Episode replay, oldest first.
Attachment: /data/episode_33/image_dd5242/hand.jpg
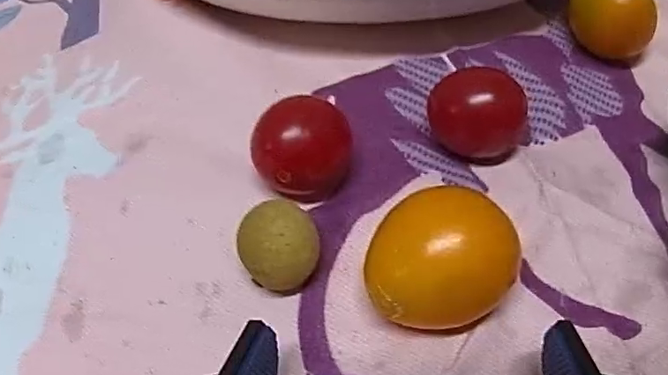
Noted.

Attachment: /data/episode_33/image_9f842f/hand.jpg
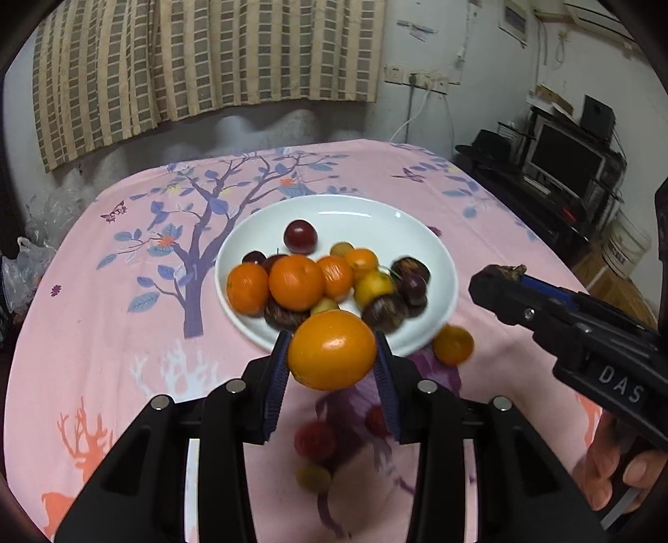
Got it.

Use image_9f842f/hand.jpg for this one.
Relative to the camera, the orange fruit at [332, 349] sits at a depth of 9.8 cm.
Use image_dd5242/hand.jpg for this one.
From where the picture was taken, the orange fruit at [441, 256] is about 12.3 cm away.
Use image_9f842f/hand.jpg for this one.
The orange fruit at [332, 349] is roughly 3.5 cm across.
